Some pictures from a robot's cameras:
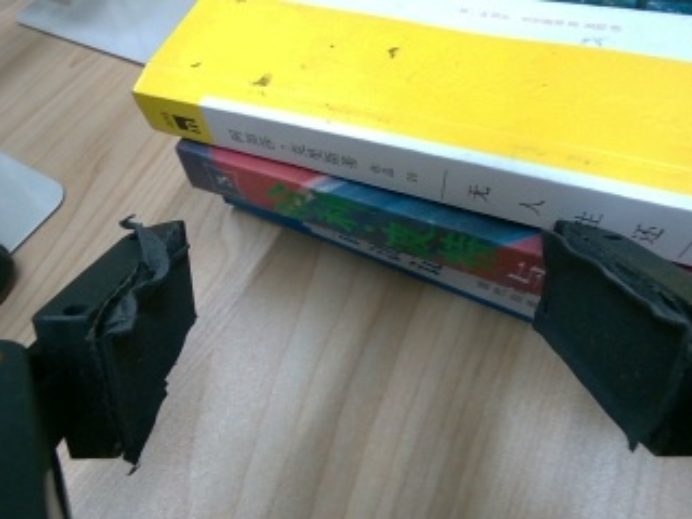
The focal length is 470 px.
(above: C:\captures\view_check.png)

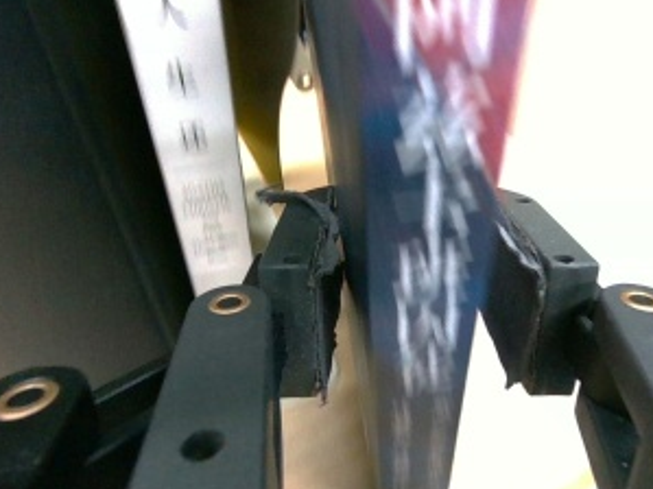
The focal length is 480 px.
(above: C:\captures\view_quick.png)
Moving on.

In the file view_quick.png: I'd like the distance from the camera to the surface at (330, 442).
15.1 centimeters.
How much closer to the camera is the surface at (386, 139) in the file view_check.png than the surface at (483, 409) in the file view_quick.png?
5.8 centimeters.
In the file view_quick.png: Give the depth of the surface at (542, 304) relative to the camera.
7.4 centimeters.
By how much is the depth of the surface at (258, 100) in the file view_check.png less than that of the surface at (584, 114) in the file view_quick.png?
21.8 centimeters.
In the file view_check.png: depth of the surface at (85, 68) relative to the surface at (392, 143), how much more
13.1 centimeters.
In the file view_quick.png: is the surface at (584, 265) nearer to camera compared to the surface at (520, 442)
Yes.
